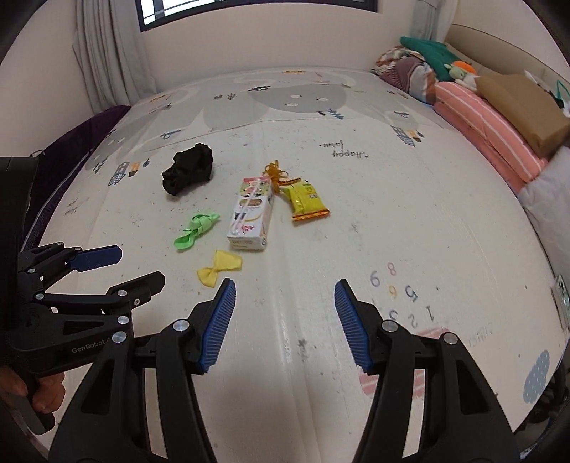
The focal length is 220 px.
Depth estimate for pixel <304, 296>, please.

about 0.283 m

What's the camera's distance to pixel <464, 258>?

about 0.298 m

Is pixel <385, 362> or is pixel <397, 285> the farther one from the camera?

pixel <397, 285>

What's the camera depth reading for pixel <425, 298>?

about 0.267 m

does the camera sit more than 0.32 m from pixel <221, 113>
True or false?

true

